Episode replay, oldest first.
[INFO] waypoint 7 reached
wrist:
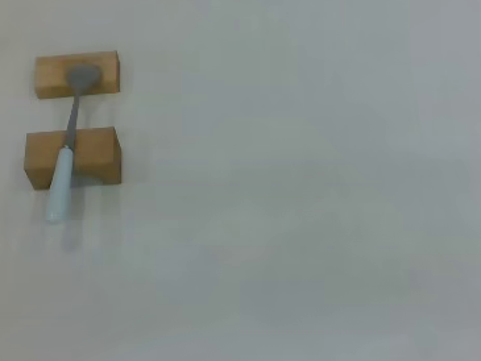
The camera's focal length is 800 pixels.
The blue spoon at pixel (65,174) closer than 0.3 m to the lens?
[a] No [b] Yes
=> a
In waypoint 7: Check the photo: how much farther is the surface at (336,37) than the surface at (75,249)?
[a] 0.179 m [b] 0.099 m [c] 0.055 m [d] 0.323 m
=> b
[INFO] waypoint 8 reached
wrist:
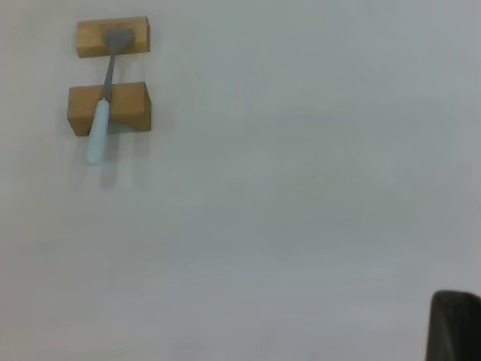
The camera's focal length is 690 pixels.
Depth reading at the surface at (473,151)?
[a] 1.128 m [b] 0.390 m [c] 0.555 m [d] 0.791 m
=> c
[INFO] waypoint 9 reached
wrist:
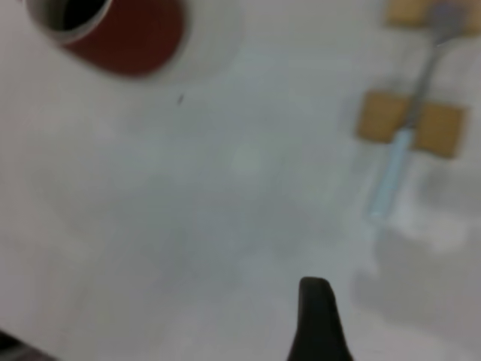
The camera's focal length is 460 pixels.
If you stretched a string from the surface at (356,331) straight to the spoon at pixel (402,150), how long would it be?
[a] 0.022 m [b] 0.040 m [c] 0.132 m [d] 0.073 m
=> c
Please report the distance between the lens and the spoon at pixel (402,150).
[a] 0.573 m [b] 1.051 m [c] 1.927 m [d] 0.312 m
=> d
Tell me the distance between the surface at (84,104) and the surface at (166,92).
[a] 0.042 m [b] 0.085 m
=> b
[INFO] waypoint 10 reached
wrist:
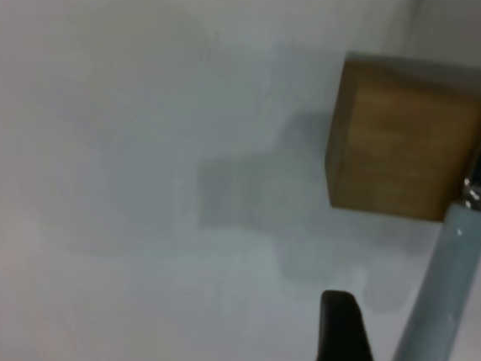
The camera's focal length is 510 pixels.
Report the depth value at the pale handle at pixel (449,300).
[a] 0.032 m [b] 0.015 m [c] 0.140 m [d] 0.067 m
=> c
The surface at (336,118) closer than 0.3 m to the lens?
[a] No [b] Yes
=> b
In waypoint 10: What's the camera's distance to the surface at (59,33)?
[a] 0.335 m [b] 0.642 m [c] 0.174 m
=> c
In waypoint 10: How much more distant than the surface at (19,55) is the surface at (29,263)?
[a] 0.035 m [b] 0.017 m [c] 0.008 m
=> a
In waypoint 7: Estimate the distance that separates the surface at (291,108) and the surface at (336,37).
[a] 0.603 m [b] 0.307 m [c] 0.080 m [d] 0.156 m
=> c
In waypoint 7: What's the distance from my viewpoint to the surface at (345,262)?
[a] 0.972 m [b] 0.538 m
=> b
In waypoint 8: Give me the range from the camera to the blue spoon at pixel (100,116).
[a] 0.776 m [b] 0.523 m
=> b
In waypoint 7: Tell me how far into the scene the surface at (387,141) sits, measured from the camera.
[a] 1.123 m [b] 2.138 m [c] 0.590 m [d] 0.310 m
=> c
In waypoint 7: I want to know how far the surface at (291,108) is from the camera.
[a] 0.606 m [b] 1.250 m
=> a
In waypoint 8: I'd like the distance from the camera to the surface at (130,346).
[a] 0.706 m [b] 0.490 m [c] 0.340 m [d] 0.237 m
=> b
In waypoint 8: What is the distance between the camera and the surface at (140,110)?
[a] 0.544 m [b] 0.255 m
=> a
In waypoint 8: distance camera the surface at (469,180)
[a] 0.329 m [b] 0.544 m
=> b
